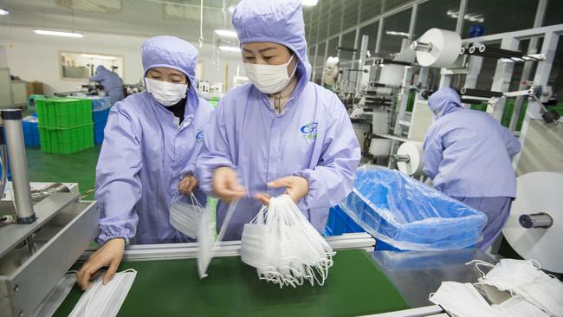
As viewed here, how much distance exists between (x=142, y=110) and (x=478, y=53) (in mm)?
2170

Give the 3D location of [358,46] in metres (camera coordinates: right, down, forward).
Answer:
(1.87, -2.74, 7.07)

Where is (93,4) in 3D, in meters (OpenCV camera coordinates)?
(-4.34, -3.54, 6.68)

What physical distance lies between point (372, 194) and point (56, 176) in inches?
172

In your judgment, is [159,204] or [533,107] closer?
[159,204]

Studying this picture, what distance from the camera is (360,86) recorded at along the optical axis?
4230 millimetres

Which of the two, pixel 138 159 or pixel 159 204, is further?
pixel 159 204

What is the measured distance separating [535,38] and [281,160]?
267 centimetres

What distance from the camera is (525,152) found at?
2.35 metres

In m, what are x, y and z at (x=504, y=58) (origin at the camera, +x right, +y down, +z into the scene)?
(1.72, -0.77, 2.23)

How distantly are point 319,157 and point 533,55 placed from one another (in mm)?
2131

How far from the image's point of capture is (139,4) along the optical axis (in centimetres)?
677

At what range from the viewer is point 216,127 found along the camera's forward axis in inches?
45.8

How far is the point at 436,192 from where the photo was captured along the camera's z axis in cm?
172

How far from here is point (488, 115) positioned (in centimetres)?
223

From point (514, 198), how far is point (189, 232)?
2284mm

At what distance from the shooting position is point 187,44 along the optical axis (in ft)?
4.58

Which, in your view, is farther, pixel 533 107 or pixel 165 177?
pixel 533 107

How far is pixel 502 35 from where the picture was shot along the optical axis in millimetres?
2510

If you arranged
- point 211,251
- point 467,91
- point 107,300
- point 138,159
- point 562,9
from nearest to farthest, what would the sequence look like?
point 107,300 < point 211,251 < point 138,159 < point 467,91 < point 562,9

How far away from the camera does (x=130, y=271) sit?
0.91 metres

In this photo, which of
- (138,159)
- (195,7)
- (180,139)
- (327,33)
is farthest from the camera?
(327,33)

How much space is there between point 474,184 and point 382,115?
6.72ft
